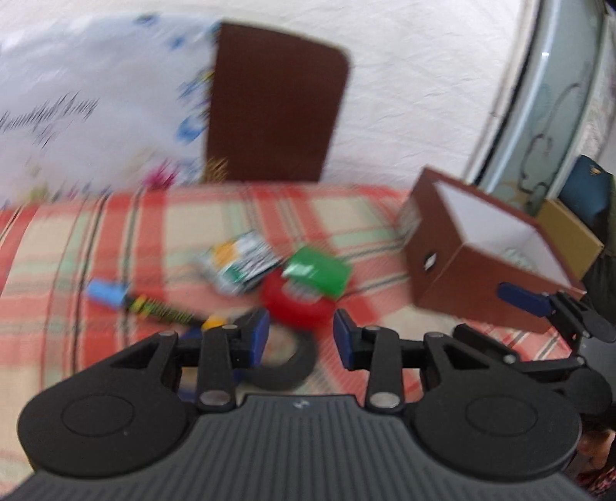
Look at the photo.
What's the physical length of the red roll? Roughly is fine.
62 millimetres
